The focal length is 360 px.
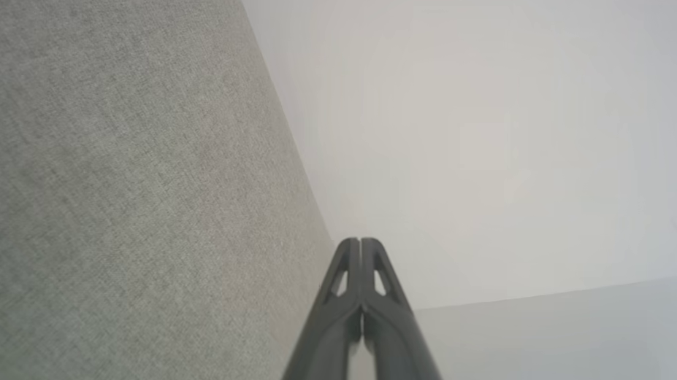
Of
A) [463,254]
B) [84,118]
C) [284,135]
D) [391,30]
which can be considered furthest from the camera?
[463,254]

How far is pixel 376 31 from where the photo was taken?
0.541 metres

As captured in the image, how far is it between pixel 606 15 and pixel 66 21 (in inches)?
23.40

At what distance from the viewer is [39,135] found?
142mm

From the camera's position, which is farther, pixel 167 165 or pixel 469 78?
pixel 469 78

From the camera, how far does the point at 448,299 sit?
788 mm

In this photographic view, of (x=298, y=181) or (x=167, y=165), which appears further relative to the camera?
(x=298, y=181)

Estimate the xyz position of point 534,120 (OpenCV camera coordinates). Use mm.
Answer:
(319, -114, 556)

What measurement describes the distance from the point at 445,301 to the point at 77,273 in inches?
30.17

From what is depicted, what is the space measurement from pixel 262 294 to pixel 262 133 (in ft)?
0.468

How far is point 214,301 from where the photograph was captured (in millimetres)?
223

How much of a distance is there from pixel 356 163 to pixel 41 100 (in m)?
0.540

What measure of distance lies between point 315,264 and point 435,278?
1.478 feet

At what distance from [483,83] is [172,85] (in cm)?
47.5

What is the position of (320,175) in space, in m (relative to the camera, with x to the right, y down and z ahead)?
(-0.034, -0.029, 0.689)

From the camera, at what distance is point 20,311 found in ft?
0.422

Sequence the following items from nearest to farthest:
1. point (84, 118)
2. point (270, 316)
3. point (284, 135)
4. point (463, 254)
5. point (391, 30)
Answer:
point (84, 118)
point (270, 316)
point (284, 135)
point (391, 30)
point (463, 254)

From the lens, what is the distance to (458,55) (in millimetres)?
533

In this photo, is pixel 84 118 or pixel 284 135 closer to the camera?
pixel 84 118

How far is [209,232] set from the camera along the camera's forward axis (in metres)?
0.229

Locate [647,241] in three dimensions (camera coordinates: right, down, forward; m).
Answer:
(0.575, 0.097, 0.610)

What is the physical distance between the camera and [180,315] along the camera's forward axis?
0.195 metres

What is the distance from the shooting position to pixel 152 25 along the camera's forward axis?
0.701ft
